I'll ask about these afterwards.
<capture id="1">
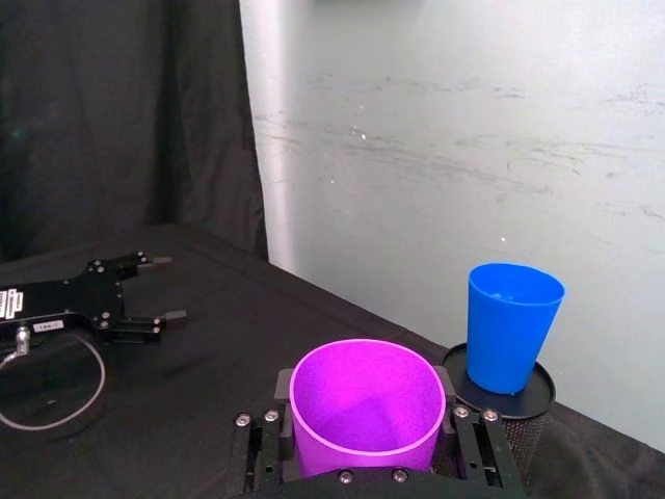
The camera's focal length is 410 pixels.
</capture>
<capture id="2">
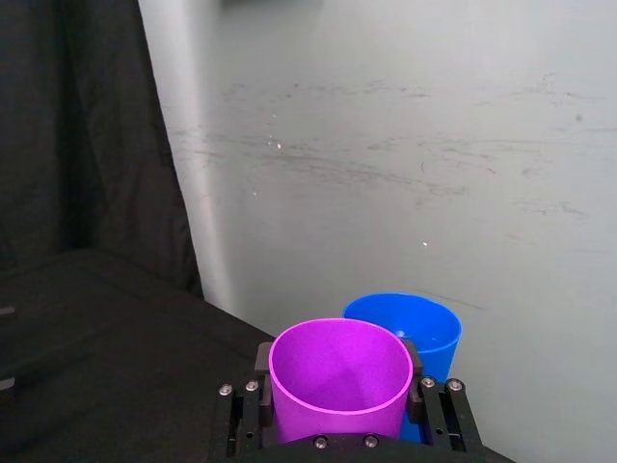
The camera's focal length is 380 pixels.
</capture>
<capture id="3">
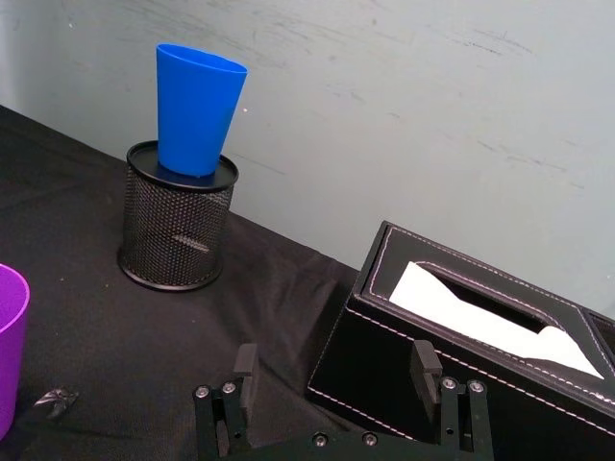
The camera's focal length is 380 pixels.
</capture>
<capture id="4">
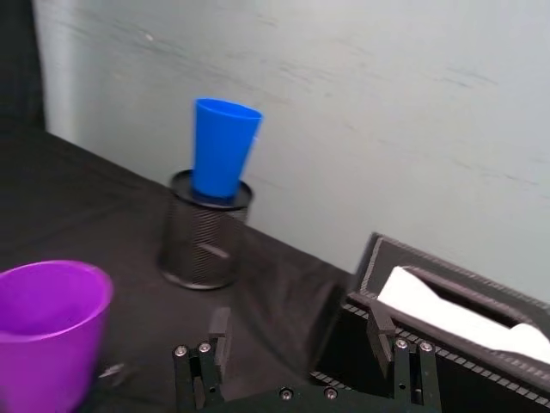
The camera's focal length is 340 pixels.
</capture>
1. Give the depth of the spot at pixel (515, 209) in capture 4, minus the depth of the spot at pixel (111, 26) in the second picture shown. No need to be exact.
-12 cm.
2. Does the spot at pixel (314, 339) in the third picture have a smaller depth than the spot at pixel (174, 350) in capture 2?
Yes.
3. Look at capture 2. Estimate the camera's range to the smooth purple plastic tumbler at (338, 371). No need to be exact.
Approximately 16 cm.
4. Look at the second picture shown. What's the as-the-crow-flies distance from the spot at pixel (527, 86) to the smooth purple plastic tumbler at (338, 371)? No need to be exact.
Approximately 48 cm.
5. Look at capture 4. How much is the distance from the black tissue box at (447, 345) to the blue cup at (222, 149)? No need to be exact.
Approximately 23 cm.
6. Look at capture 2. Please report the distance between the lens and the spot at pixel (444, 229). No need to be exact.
Approximately 61 cm.
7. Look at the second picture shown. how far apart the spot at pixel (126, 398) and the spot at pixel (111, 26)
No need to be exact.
Approximately 70 cm.
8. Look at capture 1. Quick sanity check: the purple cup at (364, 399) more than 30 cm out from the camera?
No.
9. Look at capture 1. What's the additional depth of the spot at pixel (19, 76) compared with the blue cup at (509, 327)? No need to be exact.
Approximately 39 cm.
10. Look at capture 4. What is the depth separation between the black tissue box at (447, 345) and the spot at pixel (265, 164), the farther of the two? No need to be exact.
Approximately 56 cm.
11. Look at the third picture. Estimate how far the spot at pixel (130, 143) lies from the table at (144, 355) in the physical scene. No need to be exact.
Approximately 70 cm.
